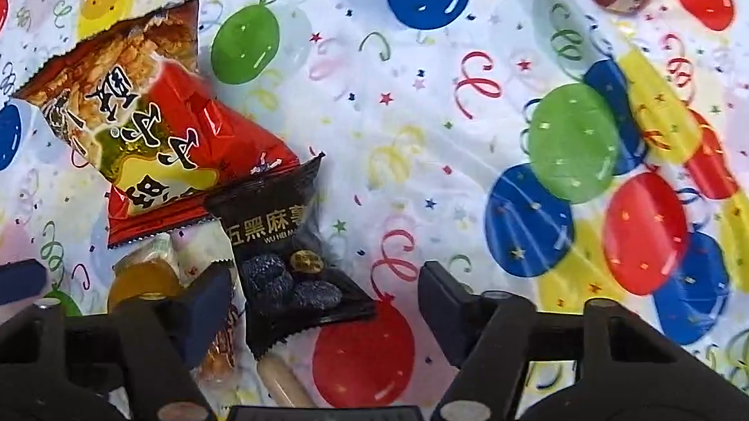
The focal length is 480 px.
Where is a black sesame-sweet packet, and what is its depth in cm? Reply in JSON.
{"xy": [292, 290], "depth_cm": 17.8}
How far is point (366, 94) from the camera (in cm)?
21.7
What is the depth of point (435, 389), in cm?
18.0
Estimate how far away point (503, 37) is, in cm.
20.9
